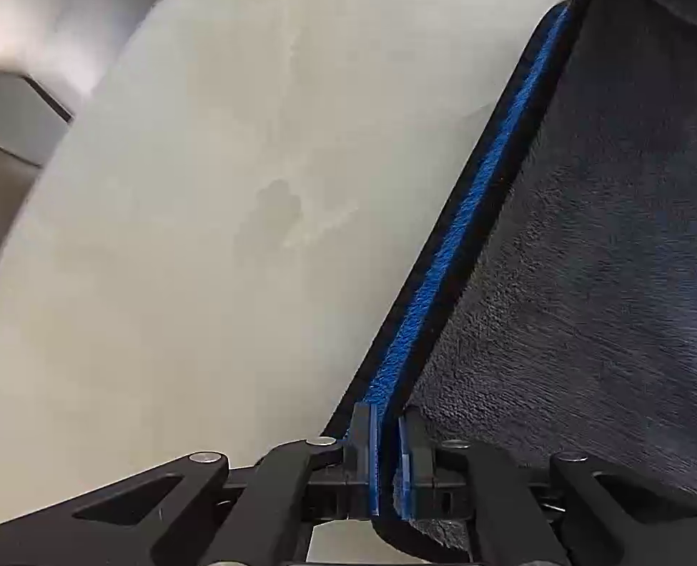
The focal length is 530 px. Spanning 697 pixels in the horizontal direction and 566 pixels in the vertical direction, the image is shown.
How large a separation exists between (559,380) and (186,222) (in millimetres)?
215

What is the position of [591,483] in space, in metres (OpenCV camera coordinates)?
(0.041, 0.034, 0.079)

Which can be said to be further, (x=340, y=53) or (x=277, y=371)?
(x=340, y=53)

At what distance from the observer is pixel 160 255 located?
295mm

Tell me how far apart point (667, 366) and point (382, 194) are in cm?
14.6

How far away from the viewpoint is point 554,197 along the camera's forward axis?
19.7cm

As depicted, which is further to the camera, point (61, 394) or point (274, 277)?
point (61, 394)

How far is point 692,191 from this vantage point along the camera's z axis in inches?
6.88

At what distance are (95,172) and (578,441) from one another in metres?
0.34

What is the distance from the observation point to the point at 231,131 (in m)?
0.30

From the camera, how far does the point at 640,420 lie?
159mm

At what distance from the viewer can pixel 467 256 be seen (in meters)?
0.20

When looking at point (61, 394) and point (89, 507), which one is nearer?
point (89, 507)

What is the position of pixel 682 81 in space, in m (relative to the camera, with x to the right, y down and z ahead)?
(0.145, -0.090, 0.189)

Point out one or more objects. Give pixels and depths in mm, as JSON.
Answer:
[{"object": "round pale marble table", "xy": [239, 133], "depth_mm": 297}]

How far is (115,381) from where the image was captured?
0.28m

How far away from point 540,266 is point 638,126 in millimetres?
76

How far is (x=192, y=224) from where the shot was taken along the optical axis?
11.45 inches
